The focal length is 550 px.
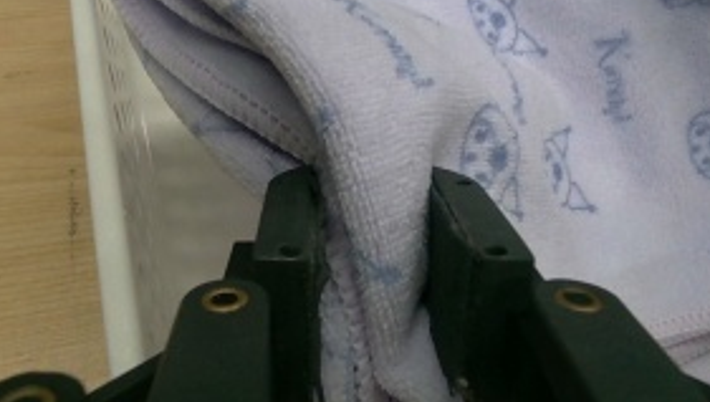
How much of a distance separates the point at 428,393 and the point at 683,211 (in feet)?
0.399

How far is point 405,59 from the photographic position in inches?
4.15

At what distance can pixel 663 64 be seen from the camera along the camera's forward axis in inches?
6.87

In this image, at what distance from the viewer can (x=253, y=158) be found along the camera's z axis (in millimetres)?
111

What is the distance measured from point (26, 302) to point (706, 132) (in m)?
0.221

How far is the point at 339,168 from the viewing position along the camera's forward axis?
0.294 feet

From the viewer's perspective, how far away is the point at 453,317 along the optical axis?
3.31 inches

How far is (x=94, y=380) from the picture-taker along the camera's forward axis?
0.161 meters

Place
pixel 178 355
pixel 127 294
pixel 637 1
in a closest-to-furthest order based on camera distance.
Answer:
pixel 178 355, pixel 127 294, pixel 637 1

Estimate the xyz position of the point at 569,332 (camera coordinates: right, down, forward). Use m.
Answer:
(0.025, 0.015, 0.066)

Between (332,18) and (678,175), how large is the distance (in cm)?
12.8

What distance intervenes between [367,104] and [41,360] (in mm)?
136

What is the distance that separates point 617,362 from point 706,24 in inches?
6.18

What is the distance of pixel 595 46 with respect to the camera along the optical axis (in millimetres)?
172

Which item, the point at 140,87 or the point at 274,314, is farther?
the point at 140,87

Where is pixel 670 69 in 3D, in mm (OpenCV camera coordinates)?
(97, -41, 175)

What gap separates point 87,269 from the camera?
0.180 metres

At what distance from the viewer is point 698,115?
17.6cm

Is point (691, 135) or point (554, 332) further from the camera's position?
point (691, 135)

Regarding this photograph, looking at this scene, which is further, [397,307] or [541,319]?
[397,307]

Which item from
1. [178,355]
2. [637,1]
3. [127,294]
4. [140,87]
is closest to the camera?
[178,355]

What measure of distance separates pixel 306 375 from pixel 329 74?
4.8cm

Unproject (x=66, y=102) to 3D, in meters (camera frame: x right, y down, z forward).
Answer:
(-0.118, -0.040, 0.214)
